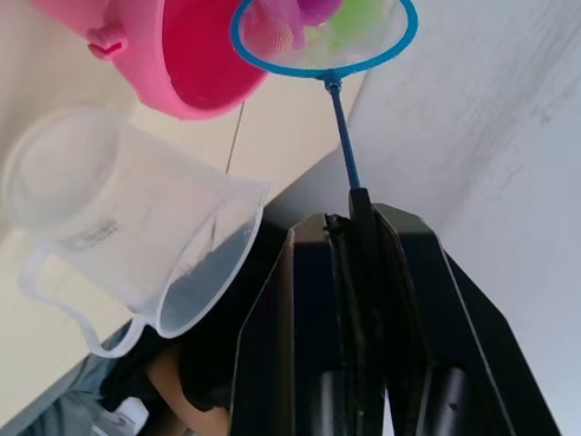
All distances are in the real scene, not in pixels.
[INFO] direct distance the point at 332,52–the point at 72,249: 180 mm
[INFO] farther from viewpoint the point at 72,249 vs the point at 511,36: the point at 511,36
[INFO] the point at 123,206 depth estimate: 254 mm
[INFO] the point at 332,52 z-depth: 195 mm
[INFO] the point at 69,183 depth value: 278 mm
